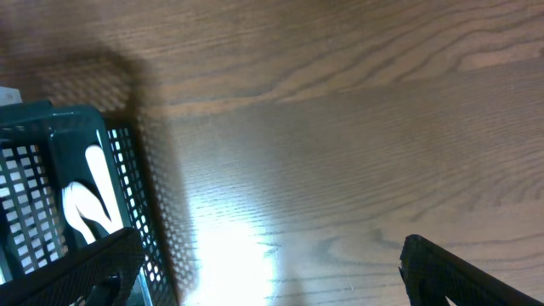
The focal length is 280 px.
Operator: Left of the end effector or right of it, where's the black basket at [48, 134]?
1. right
2. left
Robot: 2. left
Operator: What is the Euclidean distance from the gripper fingertips to the white plastic spoon at [95, 156]?
1. 547 millimeters
2. 306 millimeters
3. 171 millimeters
4. 96 millimeters
Robot: 2. 306 millimeters
Operator: Camera distance of the black basket?
1. 316 millimeters
2. 32 millimeters
3. 147 millimeters
4. 69 millimeters
Robot: 1. 316 millimeters
